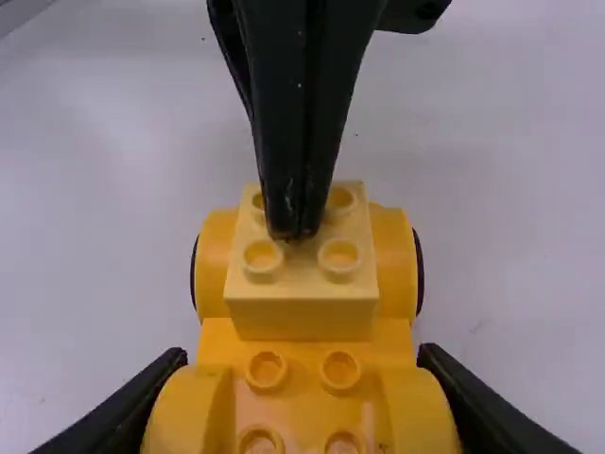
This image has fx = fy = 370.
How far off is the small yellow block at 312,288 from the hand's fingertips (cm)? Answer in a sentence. Right now, the small yellow block at 312,288 is 3.0 cm from the gripper tips.
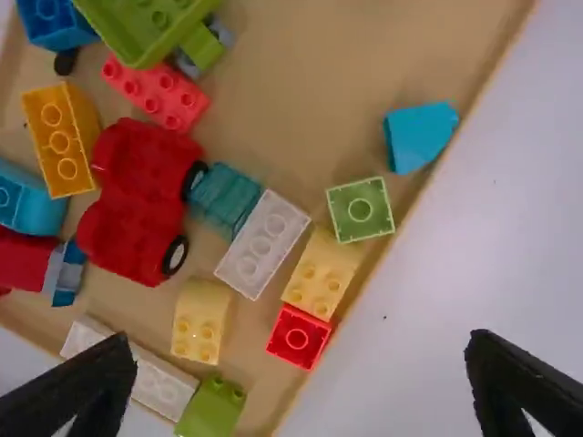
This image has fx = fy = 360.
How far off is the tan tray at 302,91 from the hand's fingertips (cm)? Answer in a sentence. Right now, the tan tray at 302,91 is 16.1 cm from the gripper tips.
